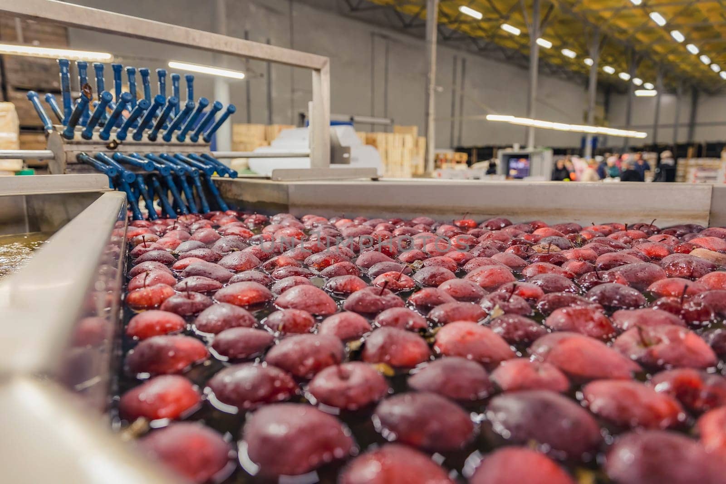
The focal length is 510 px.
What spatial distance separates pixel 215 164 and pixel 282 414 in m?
3.56

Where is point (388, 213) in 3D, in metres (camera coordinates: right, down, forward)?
(0.18, -0.20, 3.64)

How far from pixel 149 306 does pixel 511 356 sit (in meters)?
1.02

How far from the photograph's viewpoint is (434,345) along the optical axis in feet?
4.03

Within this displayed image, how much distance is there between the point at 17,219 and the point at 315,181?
79.9 inches

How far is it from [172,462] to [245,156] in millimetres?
4015

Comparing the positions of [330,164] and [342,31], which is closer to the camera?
[330,164]

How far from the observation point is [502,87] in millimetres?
23344

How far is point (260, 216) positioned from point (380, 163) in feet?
22.9

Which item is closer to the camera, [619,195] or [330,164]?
[619,195]

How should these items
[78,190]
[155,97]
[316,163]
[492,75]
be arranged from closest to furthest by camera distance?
[78,190]
[155,97]
[316,163]
[492,75]

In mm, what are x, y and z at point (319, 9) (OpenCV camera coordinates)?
(-1279, -6786, 14922)

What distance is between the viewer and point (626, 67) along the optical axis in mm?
28172

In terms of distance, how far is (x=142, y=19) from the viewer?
123 inches

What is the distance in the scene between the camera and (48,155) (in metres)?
3.45

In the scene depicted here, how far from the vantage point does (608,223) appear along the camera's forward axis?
3.27 meters

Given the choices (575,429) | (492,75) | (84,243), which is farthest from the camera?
(492,75)

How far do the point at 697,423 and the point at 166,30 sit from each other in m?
3.45

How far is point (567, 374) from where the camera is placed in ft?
3.55

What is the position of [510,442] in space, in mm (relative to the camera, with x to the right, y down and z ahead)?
(247, 335, 854)

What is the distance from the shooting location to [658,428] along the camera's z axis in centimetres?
89

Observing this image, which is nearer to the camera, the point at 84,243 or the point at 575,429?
the point at 575,429

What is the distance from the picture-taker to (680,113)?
3072cm
